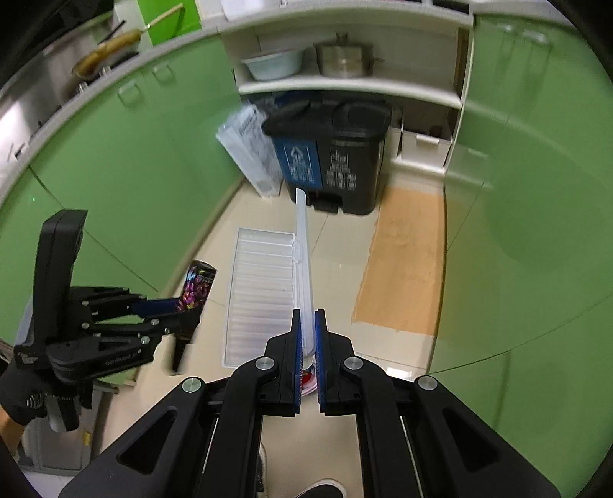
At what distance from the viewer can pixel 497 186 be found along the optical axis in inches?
13.58

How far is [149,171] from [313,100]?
0.629m

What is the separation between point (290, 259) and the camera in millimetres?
180

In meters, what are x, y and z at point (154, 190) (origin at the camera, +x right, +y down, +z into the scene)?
(-0.503, -0.224, 0.622)

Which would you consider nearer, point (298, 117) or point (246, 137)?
point (298, 117)

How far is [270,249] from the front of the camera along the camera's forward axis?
184 mm

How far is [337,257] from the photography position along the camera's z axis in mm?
807

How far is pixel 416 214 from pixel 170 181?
92.0cm

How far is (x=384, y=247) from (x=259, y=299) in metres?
0.708

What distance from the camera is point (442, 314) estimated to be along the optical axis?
585 millimetres

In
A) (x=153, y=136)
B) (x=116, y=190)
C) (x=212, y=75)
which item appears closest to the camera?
(x=116, y=190)

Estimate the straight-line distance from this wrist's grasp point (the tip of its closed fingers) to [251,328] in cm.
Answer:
4.6

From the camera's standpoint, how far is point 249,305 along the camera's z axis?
6.27 inches

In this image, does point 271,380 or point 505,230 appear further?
point 505,230

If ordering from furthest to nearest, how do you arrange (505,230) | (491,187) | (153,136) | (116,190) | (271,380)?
(153,136) > (116,190) > (491,187) > (505,230) > (271,380)

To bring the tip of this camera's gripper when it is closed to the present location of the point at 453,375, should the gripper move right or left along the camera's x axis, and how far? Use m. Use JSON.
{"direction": "right", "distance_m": 0.291}

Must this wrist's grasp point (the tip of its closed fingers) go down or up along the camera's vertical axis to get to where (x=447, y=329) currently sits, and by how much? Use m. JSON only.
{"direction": "down", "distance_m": 0.140}

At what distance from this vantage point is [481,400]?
231 mm

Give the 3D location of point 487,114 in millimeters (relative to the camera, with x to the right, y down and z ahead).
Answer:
(436, -356, 370)

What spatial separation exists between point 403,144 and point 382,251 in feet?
1.540

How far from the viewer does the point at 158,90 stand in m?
0.469

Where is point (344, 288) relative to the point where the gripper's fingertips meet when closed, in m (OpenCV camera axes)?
(0.109, 0.055, 0.614)

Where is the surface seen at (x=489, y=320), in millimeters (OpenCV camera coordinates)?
(302, 101, 303)

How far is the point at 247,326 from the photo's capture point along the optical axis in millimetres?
150

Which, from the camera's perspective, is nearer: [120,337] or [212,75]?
[120,337]

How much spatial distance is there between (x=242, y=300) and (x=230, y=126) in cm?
80.5
